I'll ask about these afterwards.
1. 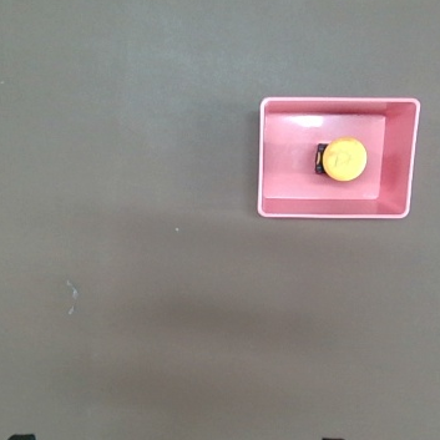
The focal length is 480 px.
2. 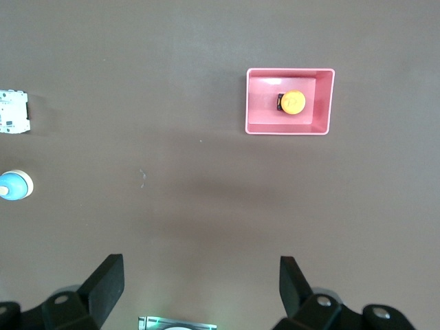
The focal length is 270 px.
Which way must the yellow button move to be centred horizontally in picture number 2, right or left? Left
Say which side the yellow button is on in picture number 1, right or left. Right
